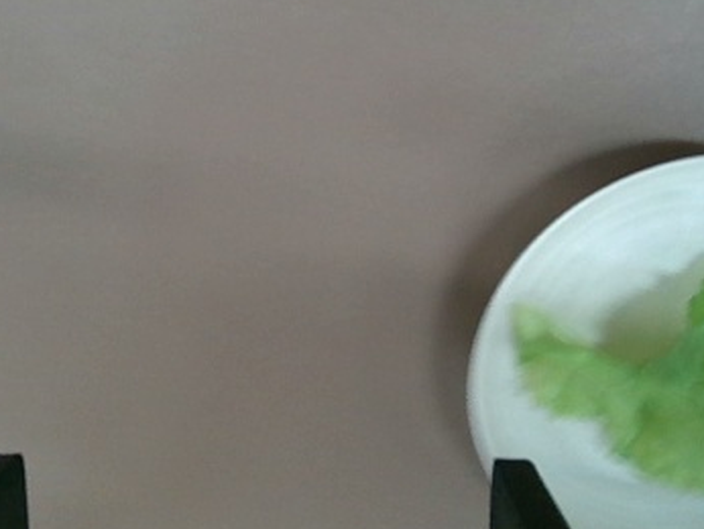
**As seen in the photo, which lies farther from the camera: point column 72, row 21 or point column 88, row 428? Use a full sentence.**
In this photo, of point column 72, row 21 and point column 88, row 428, the more distant one is point column 88, row 428.

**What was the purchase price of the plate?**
The photo cannot tell.

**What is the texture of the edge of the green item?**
Ruffled and uneven

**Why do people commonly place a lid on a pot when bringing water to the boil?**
A lid traps heat, so the water boils sooner.

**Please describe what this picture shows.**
A white plate holding a piece of green lettuce sits on a plain greyish-brown surface, partly cut off by the right edge, with two dark gripper tips visible at the bottom.

